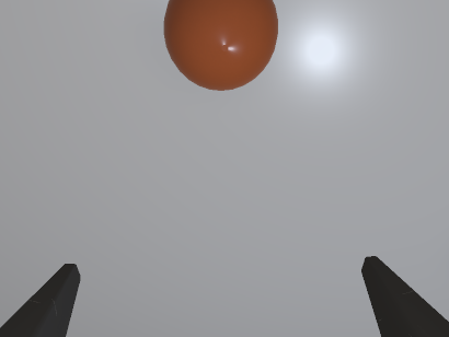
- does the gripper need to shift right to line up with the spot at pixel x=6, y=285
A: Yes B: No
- B: No
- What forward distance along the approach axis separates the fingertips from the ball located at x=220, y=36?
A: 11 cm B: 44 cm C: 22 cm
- A: 11 cm
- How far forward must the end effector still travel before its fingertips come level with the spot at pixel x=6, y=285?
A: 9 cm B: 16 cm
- B: 16 cm
